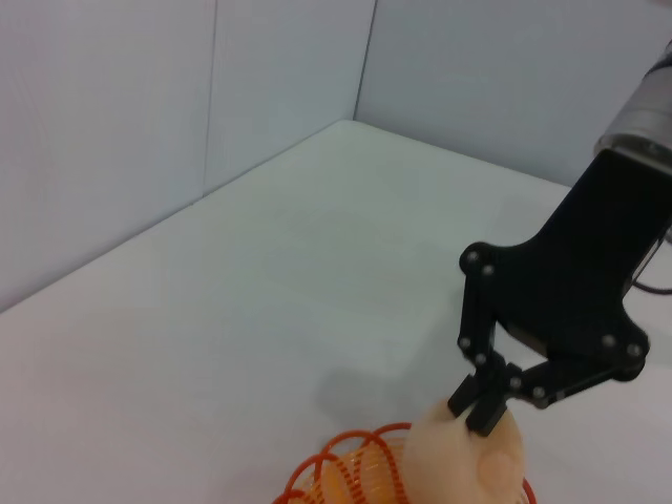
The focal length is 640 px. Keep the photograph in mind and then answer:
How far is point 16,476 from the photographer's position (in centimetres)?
34.6

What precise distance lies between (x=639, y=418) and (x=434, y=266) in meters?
0.217

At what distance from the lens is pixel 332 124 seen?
0.891 metres

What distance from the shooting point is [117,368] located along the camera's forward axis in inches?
16.76

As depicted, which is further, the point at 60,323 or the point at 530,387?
the point at 60,323

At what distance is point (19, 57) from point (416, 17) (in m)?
0.593

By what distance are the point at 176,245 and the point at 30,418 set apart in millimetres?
214

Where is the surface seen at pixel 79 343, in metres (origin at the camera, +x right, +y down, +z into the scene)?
(-0.170, 0.061, 0.438)

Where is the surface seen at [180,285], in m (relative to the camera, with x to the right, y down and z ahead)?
(-0.120, 0.024, 0.514)

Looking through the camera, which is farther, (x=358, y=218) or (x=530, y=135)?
(x=530, y=135)

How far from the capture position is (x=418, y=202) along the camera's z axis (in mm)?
731

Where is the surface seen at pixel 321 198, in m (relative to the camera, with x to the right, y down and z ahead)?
(-0.008, -0.061, 0.694)

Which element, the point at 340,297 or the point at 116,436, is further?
the point at 340,297

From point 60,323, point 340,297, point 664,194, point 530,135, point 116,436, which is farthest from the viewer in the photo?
point 530,135

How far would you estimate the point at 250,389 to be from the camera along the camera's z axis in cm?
43.1

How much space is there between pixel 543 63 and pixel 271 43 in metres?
0.371

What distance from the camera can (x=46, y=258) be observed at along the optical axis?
47.5 centimetres

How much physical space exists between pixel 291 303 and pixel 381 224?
7.30 inches

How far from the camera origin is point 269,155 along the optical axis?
74.4 centimetres

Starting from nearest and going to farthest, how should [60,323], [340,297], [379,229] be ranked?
[60,323] → [340,297] → [379,229]

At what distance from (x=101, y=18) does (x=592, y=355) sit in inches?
14.58

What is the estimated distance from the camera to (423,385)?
18.36 inches

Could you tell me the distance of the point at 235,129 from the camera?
0.651 meters
